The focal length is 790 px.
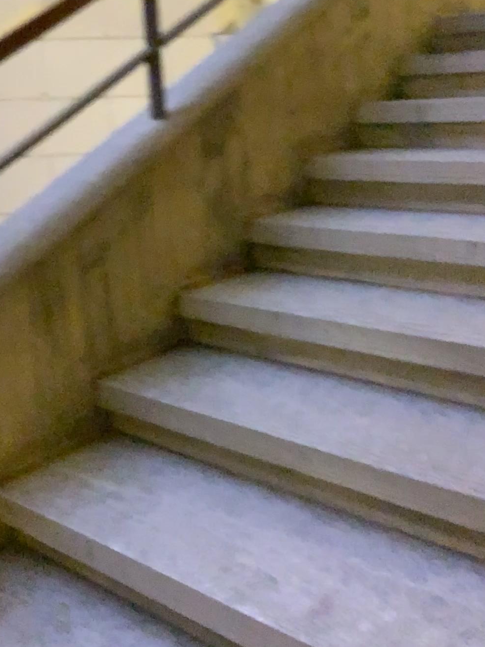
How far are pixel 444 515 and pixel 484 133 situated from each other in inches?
59.9

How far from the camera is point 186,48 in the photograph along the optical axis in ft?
8.07

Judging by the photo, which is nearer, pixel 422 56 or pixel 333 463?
pixel 333 463

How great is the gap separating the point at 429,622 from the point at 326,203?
1.53 m

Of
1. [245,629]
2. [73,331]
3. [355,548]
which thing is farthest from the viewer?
[73,331]

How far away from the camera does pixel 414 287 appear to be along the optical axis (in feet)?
6.59

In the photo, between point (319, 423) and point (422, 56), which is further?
point (422, 56)

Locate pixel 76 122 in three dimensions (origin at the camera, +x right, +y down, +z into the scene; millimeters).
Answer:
(-457, -554, 2132)

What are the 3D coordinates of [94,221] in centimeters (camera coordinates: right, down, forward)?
(-37, -25, 194)

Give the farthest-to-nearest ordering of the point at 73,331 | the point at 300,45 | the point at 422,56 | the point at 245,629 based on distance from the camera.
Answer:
1. the point at 422,56
2. the point at 300,45
3. the point at 73,331
4. the point at 245,629

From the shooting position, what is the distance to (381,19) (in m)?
2.94

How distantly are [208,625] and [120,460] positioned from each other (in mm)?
524

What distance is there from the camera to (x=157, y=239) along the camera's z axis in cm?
213

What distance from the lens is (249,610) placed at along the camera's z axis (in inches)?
52.2

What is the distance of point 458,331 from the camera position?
1715mm

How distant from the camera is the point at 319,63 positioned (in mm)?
2639

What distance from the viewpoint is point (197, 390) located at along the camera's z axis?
1.86 m

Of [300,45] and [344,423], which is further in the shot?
[300,45]

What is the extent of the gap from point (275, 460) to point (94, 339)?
2.02 ft

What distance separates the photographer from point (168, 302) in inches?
86.1

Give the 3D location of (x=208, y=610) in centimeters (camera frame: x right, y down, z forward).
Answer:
(-6, 50, 139)

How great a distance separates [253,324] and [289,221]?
1.33ft

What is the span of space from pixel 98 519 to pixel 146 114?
1.12 m
